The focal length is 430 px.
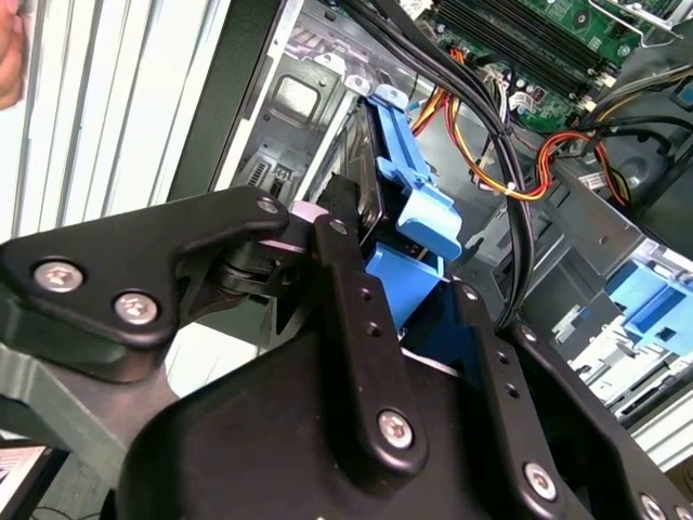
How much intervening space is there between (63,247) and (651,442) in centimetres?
75.2

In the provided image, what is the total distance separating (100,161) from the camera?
1.316 feet

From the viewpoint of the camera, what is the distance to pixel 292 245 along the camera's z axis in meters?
0.106

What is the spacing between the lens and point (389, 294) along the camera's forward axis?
5.01 inches

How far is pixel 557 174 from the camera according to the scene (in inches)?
13.62

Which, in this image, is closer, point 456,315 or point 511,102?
point 456,315

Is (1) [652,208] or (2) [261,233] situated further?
(1) [652,208]

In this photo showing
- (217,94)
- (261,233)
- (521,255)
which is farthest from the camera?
(521,255)

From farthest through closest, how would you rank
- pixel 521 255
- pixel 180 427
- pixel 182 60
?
pixel 182 60
pixel 521 255
pixel 180 427

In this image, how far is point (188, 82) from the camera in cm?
36.5

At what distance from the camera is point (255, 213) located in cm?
10.2

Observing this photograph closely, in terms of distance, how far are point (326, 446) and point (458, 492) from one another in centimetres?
2.3

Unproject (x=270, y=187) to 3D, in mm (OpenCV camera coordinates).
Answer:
(-61, -56, 348)

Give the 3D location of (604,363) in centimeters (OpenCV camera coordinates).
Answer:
(18.0, 7.4, 29.4)

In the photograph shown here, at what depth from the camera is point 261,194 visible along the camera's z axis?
111 millimetres

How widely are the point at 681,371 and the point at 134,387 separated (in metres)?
0.347

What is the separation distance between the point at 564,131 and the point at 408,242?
26.2cm

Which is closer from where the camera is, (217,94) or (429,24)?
(217,94)

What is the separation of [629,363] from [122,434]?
1.072 ft

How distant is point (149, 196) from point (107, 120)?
76mm

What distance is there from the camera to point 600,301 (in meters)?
0.251

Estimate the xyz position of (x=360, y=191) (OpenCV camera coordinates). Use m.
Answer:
(0.006, -0.025, 0.161)

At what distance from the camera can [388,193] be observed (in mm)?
146
